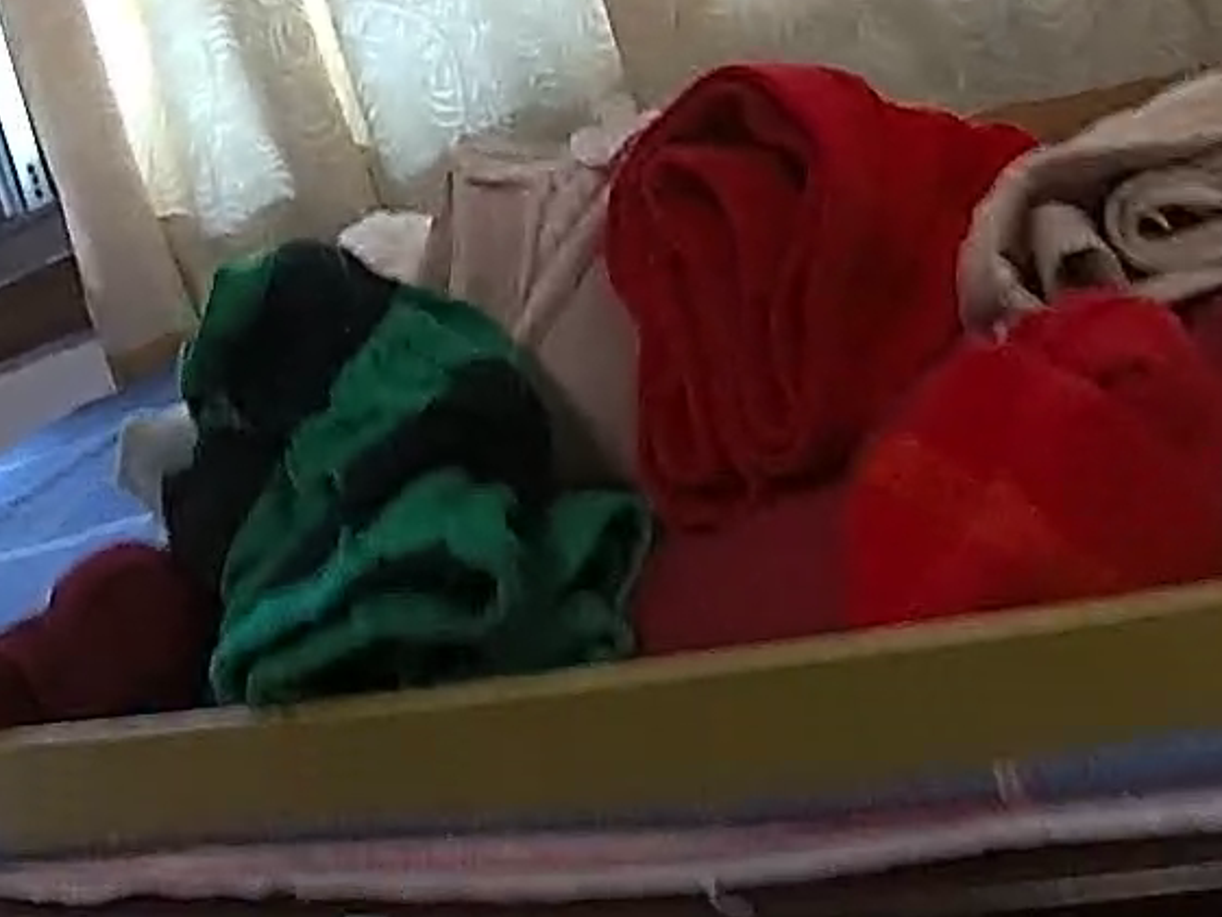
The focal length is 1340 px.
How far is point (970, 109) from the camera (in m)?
0.693
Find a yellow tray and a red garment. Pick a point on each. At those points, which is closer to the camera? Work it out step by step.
Yellow tray: pixel (826, 715), depth ~ 20.3 cm
Red garment: pixel (789, 212), depth ~ 25.1 cm
Depths: 20.3 < 25.1
Answer: yellow tray
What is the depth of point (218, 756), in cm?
23.4
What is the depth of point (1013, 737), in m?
0.199
